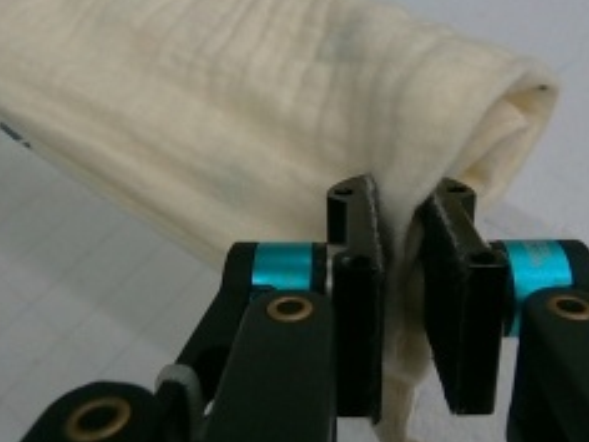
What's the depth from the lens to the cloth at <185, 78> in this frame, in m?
around 0.142 meters
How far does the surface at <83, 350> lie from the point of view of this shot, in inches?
around 7.0 inches
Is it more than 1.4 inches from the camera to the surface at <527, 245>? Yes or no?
yes
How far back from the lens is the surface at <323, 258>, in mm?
around 84 millimeters
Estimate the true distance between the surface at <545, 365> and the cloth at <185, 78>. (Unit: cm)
around 11.3 centimeters
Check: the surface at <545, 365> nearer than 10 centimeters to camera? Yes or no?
yes
